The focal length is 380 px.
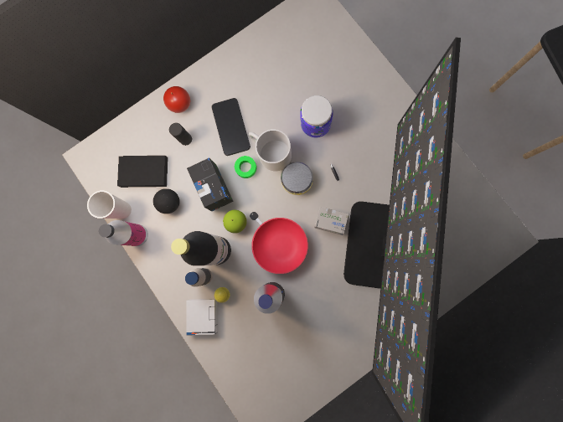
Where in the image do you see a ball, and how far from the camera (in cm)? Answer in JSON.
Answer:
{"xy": [222, 295], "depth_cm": 95.6}

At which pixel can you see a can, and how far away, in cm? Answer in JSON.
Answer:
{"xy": [296, 178], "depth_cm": 98.6}

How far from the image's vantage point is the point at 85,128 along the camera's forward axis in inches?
50.69

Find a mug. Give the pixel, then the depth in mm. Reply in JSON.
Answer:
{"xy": [272, 149], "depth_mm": 1033}

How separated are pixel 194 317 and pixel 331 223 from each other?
42.0cm

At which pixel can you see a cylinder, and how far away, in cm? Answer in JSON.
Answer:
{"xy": [180, 134], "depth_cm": 97.6}

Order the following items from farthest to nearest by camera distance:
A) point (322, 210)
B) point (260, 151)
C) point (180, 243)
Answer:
point (260, 151), point (322, 210), point (180, 243)

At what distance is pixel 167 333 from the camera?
73.15 inches

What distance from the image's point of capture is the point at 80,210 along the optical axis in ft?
6.458

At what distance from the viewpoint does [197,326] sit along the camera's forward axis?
0.961 metres

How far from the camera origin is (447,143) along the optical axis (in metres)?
0.541

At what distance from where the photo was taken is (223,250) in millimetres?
914

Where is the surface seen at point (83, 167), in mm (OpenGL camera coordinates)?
(-549, 119, -1067)

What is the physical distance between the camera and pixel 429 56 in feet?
6.402

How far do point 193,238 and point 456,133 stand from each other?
1.600 metres

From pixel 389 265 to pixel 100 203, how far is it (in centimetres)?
73.1

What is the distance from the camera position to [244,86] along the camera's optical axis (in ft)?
3.499

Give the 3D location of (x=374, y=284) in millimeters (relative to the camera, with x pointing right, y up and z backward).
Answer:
(239, -189, -962)

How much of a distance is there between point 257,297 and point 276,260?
0.163 m

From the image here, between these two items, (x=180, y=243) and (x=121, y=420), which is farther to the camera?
(x=121, y=420)

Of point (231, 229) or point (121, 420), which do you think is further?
point (121, 420)
